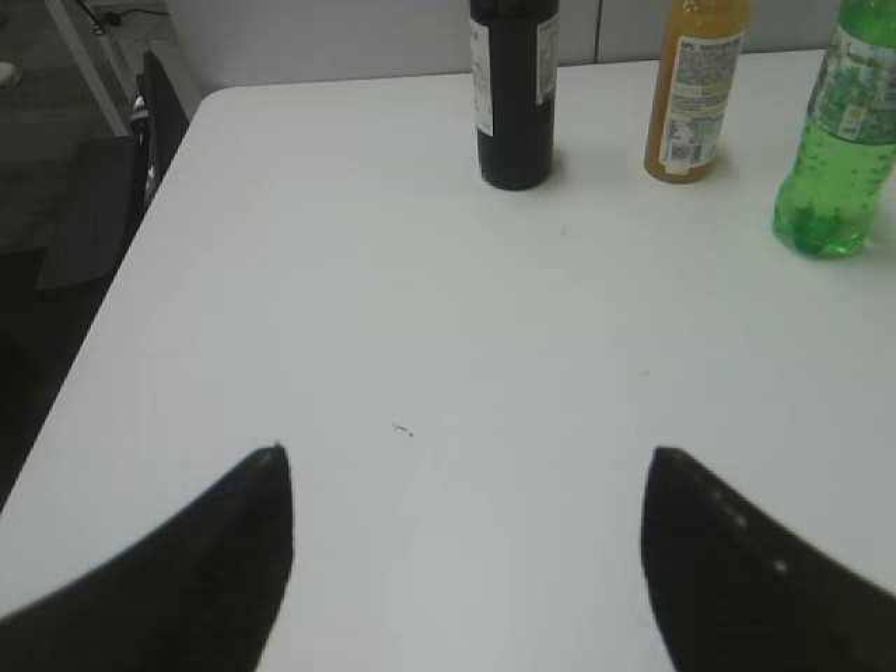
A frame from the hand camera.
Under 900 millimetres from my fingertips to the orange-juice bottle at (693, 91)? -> yes
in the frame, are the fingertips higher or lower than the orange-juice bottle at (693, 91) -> lower
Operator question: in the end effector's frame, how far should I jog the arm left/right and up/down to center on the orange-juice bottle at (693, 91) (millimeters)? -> right 155, up 52
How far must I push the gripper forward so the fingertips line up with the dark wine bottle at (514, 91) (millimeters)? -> 396
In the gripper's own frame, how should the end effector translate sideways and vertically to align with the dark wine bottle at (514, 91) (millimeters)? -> right 38, up 52
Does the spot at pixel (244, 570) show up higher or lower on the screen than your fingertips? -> lower
